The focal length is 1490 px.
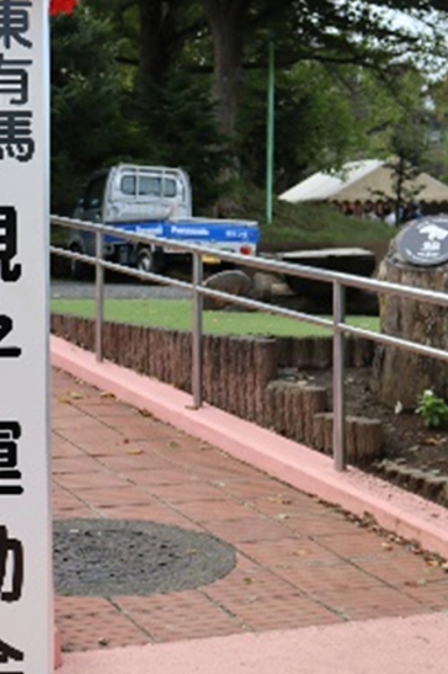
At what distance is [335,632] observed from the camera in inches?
207

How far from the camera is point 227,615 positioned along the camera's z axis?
544cm

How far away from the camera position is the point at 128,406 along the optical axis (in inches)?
355

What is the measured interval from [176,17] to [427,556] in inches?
1162

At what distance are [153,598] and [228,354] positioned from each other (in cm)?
304

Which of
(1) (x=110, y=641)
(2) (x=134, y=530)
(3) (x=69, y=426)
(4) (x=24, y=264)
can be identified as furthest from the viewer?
(3) (x=69, y=426)

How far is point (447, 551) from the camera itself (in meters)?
6.17

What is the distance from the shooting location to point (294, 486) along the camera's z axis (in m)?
7.32

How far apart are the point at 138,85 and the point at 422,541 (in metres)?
24.9

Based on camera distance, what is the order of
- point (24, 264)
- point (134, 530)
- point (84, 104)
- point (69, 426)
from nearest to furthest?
point (24, 264) < point (134, 530) < point (69, 426) < point (84, 104)

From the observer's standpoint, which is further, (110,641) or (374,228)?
(374,228)

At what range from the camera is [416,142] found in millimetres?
47481

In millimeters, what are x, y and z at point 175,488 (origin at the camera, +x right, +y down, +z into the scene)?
(-234, 726, 7155)

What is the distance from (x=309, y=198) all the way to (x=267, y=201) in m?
13.3

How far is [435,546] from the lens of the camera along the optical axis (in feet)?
20.5

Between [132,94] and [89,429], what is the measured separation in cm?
2221

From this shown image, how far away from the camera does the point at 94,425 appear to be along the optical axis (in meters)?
8.37

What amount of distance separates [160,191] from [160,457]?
55.5ft

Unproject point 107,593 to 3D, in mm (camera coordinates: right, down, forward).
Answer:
(-441, 971, 5648)

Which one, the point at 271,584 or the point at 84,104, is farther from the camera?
the point at 84,104

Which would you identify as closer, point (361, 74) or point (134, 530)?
point (134, 530)

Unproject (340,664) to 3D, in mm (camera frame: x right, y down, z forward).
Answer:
(383, 1080, 4951)

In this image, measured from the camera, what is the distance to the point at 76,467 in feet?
24.3
